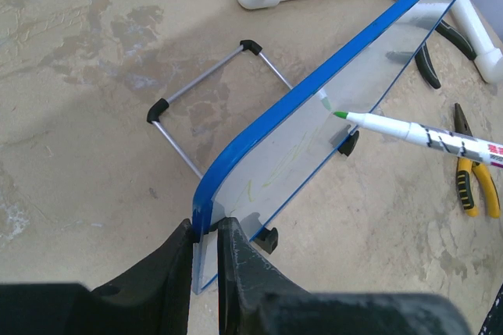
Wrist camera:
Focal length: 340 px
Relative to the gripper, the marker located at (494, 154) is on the right.
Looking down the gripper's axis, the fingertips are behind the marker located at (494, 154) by 0.023 m.
